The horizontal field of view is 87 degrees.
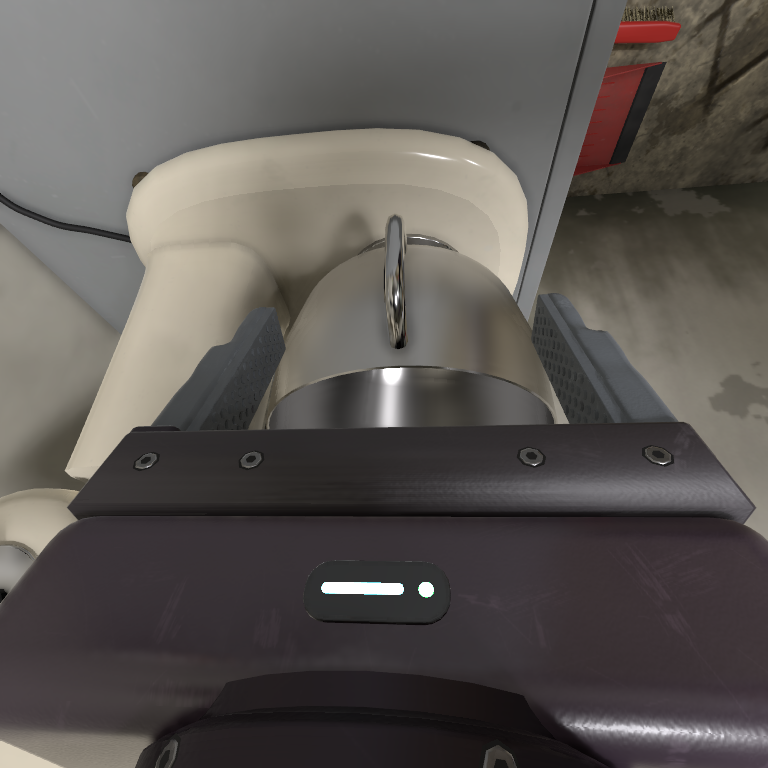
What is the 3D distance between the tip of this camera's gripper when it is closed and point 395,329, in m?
0.038

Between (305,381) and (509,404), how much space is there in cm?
19.7

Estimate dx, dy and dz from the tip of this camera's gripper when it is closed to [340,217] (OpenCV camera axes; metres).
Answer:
(-0.041, -0.103, 0.148)

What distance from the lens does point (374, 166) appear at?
10.92 inches

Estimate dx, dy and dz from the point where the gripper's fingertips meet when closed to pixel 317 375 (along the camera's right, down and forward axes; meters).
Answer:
(-0.044, 0.020, 0.058)

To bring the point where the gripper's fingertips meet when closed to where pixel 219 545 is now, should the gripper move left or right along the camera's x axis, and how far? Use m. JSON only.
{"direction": "left", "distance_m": 0.032}

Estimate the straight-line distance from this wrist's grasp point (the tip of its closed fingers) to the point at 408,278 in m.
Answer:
0.087

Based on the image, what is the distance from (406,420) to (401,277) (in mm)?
229

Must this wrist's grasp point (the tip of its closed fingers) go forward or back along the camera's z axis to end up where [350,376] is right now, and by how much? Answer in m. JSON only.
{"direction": "forward", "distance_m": 0.236}

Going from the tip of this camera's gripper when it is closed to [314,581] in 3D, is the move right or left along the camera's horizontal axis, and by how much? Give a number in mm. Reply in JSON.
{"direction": "left", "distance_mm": 17}

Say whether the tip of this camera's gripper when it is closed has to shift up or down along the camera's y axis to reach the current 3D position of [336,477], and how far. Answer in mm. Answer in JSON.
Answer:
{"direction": "down", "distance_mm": 41}

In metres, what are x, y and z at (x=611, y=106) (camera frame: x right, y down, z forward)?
(0.581, -0.709, 1.032)

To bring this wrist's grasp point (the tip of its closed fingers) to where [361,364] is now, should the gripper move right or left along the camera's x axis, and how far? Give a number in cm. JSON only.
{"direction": "left", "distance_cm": 2.0}

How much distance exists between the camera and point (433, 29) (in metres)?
0.239

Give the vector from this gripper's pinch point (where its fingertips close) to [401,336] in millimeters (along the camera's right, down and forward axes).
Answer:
(1, 0, 42)

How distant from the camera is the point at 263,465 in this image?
0.242 ft

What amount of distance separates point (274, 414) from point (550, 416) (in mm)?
193

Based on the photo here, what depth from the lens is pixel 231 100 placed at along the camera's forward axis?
0.274m

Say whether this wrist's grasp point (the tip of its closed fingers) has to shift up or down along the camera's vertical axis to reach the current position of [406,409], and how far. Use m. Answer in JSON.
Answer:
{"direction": "down", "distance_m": 0.050}

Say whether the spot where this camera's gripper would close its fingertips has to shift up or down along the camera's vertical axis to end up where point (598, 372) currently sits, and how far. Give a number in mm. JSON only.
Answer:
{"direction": "down", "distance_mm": 21}
